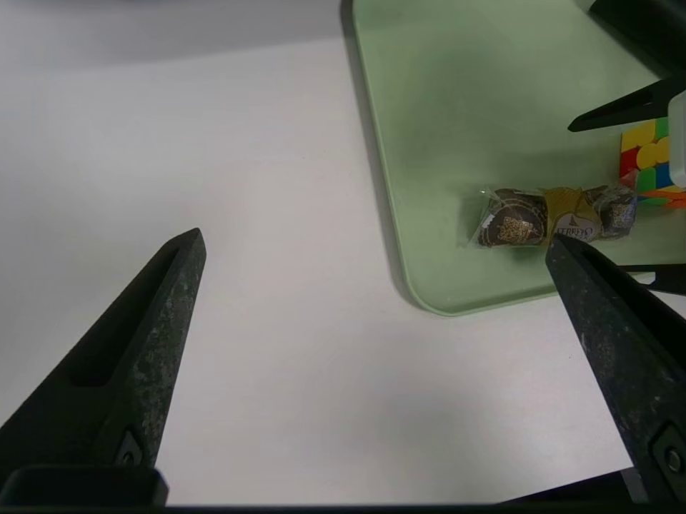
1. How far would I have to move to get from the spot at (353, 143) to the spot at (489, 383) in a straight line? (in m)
0.207
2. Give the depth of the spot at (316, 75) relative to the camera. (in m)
0.351
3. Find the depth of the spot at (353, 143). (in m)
0.349
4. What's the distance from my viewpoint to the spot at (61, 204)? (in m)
0.319
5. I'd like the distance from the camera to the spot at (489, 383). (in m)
0.343
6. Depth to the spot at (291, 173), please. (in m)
0.341
